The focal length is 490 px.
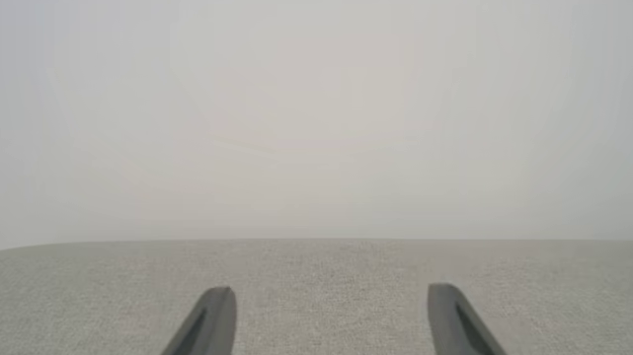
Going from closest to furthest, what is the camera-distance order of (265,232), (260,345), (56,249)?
(260,345) → (56,249) → (265,232)

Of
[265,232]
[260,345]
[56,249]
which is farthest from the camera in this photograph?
[265,232]

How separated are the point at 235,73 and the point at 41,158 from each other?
262 millimetres

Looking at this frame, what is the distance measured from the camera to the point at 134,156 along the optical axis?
2.004 ft

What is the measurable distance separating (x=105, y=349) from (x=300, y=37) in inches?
15.16

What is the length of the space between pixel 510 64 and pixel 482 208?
0.638ft

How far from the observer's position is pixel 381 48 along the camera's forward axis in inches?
22.60

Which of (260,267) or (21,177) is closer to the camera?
(260,267)

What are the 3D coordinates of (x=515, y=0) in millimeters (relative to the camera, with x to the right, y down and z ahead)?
(230, -205, 562)

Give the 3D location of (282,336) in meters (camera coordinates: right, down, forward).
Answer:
(-0.023, 0.110, 0.329)

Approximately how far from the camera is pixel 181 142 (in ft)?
1.993

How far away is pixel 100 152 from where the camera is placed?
60.7 cm

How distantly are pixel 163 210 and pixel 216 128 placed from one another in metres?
0.132

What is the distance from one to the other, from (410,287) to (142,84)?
0.391 metres

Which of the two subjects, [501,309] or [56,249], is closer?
[501,309]

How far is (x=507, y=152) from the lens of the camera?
637mm

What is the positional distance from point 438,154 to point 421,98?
80 millimetres

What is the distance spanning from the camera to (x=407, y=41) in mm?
573

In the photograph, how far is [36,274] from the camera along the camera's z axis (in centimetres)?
43.4

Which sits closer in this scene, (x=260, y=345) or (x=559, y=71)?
(x=260, y=345)

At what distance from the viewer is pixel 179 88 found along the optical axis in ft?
1.911

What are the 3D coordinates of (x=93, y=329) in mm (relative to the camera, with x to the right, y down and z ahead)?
(-161, 110, 348)

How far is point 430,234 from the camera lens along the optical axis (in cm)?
66.7
